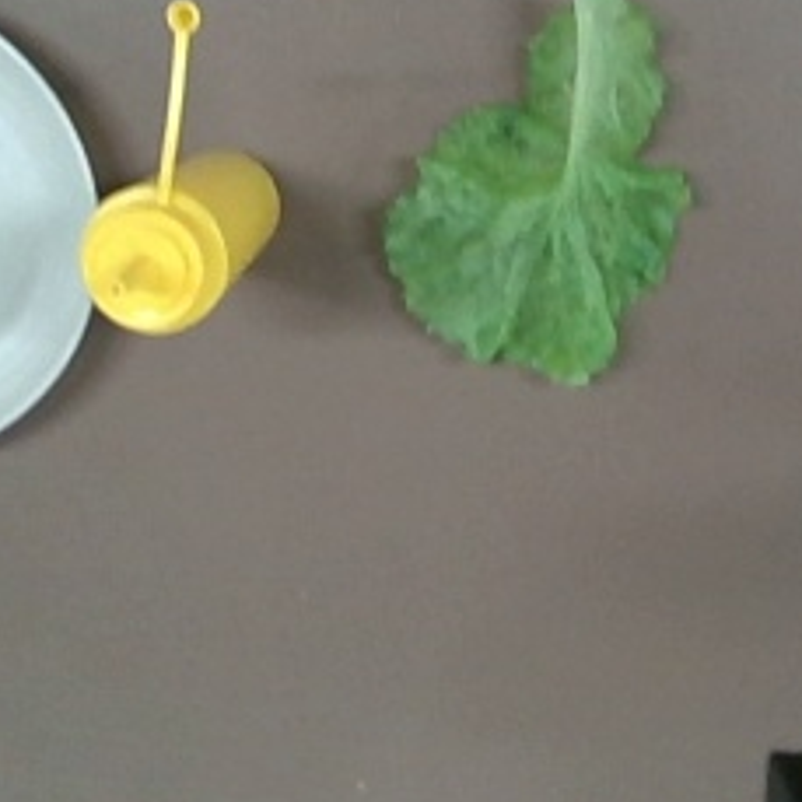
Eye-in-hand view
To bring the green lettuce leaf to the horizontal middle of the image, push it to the left.
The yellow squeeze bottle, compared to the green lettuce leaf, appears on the left side in the image.
